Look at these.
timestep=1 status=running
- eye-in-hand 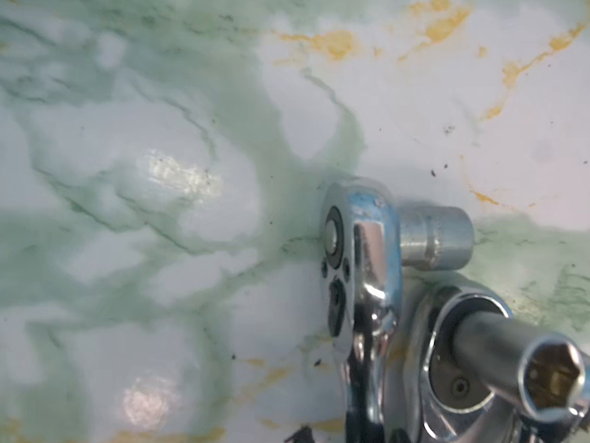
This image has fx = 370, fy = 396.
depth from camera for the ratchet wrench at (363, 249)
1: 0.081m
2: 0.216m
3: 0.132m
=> 1
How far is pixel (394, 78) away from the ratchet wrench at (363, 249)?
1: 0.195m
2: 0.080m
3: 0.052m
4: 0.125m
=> 3
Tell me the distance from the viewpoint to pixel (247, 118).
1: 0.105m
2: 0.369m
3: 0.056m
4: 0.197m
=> 1
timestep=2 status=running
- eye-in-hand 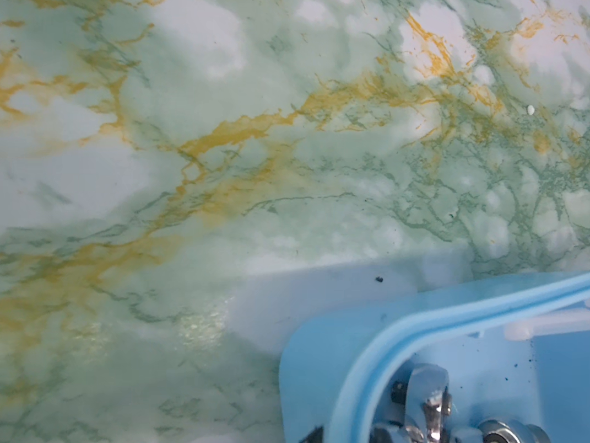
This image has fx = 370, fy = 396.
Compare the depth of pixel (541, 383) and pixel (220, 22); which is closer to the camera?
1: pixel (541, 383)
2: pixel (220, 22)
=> 2
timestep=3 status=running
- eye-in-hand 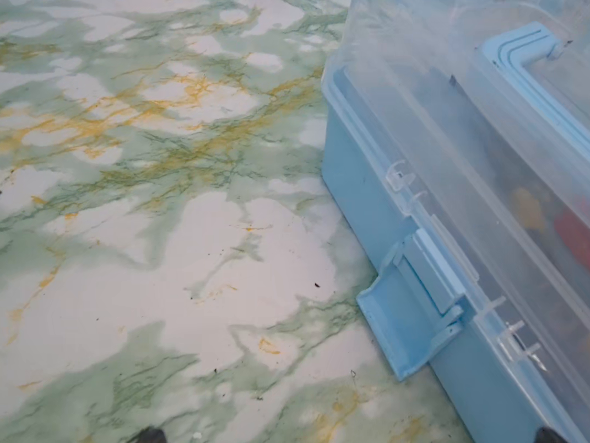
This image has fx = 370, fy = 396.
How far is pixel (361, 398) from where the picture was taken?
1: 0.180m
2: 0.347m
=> 1
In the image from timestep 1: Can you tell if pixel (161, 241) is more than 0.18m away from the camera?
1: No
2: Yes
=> 1
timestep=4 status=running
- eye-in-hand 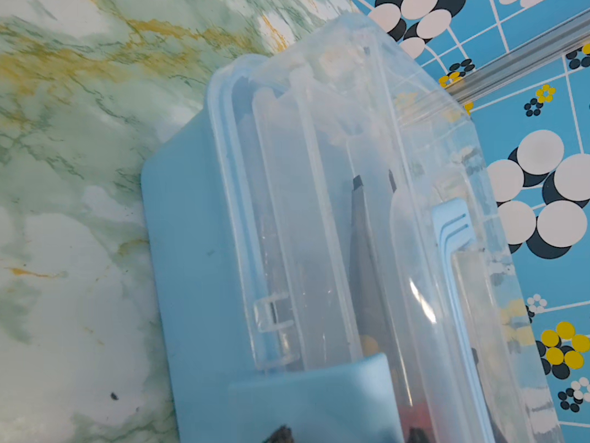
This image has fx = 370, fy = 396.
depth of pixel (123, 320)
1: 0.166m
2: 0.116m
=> 1
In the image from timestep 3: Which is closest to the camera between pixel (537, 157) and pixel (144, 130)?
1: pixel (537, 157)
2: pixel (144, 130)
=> 1
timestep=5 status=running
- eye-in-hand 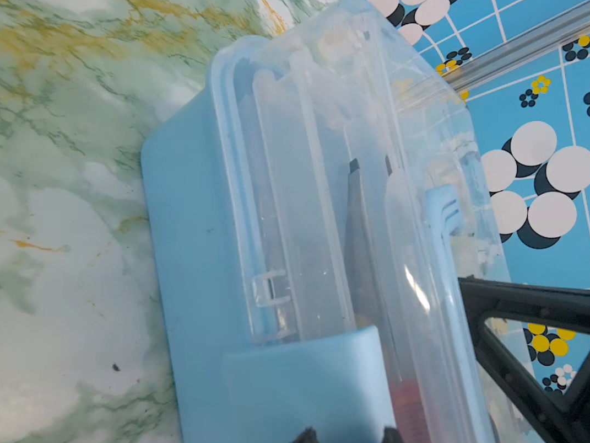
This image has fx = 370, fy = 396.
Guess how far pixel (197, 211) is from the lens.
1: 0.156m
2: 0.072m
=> 1
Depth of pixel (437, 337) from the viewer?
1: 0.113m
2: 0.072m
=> 1
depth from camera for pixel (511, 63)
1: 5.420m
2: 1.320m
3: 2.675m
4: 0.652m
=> 4
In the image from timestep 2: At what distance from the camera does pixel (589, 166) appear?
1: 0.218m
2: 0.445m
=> 1
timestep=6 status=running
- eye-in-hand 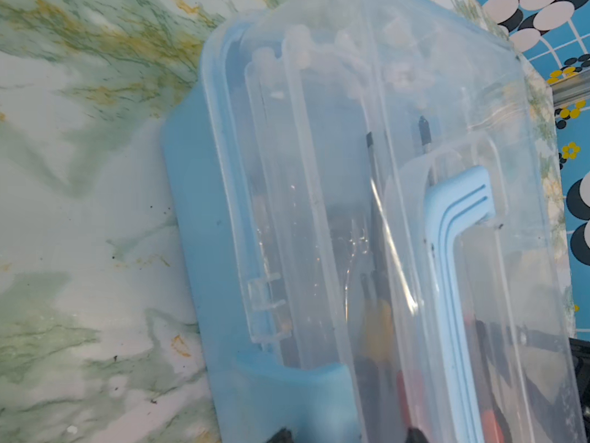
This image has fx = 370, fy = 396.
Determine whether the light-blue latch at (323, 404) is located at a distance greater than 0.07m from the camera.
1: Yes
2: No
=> 1
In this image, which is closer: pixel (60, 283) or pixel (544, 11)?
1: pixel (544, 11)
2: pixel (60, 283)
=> 2
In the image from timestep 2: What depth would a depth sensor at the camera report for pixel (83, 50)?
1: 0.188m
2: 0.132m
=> 2
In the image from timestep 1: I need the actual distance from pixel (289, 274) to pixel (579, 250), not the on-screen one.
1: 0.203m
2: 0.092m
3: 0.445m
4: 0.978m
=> 2
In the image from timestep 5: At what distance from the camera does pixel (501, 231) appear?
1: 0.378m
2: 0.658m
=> 2
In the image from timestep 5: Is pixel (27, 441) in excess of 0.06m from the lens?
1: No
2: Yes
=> 2
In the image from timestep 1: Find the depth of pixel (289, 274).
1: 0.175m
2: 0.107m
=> 2
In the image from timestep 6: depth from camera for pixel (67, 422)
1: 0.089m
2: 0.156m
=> 2
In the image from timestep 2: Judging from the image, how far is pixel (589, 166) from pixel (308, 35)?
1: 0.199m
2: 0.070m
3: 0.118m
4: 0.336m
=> 1
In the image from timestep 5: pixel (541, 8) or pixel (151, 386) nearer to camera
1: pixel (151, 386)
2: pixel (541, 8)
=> 1
